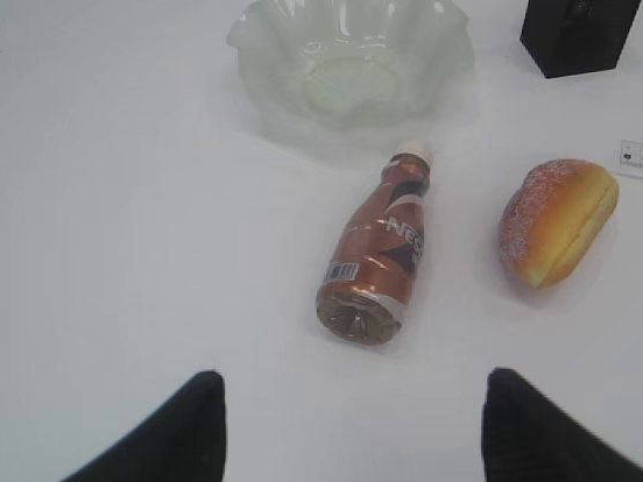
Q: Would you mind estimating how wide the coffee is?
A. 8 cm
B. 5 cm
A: B
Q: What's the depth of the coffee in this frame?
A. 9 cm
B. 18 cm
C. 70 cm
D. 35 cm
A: D
